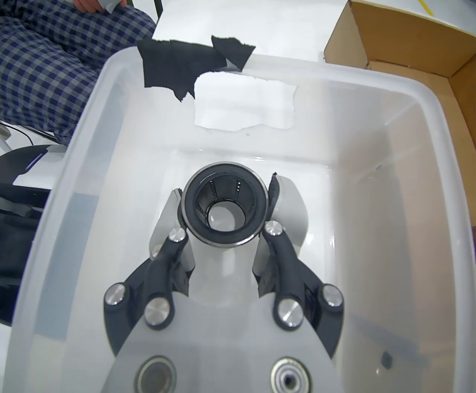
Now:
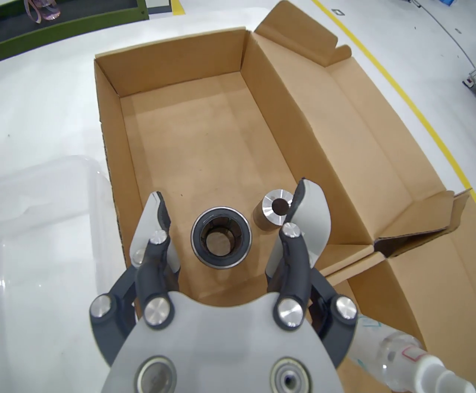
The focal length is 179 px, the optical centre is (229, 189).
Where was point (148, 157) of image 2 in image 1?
hidden
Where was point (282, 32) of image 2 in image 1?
out of view
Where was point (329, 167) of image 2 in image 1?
out of view
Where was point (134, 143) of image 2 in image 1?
hidden
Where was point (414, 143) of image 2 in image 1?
out of view
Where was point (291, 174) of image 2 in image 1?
out of view
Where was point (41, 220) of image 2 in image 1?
[236, 146]
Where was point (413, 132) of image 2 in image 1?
out of view
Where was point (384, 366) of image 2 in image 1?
out of view
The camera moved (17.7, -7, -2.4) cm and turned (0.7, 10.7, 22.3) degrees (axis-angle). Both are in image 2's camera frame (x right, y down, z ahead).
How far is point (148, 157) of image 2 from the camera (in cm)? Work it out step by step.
Match in image 1: hidden, so can't triangulate
Depth by eye ≈ 24.3 cm
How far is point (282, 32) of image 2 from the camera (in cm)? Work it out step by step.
Match in image 1: out of view, so can't triangulate
Depth by eye ≈ 25.6 cm
